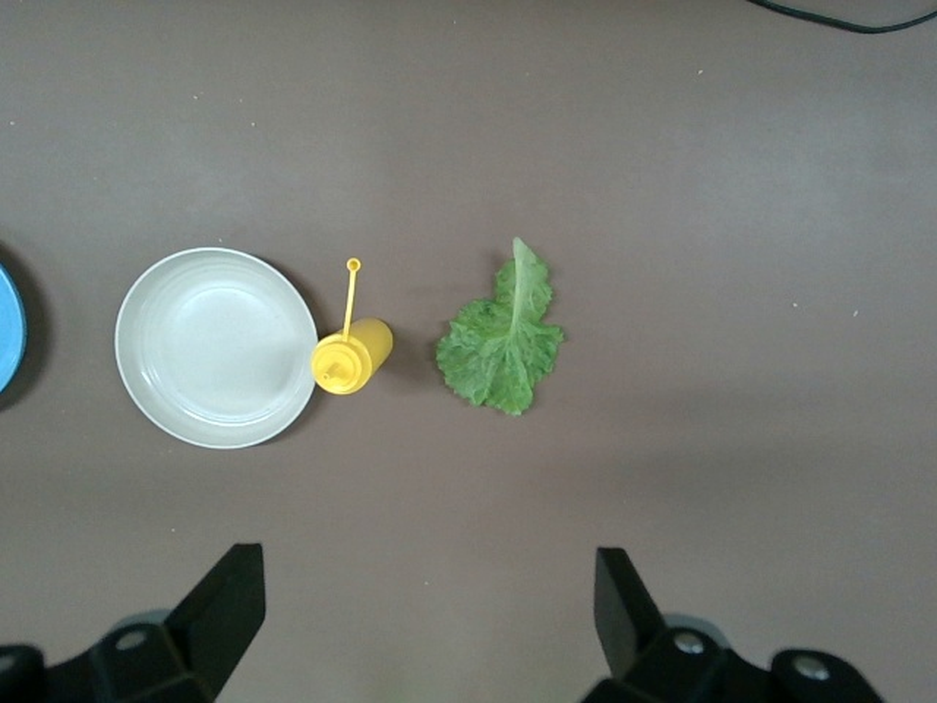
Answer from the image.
After mirroring the image left-to-right, would the yellow squeeze bottle at column 349, row 355 sit to the left or right of the leaf at column 495, row 352?
Answer: right
After rotating the photo 90 degrees clockwise, is the leaf at column 495, row 352 higher or lower than the yellow squeeze bottle at column 349, row 355?
Answer: lower
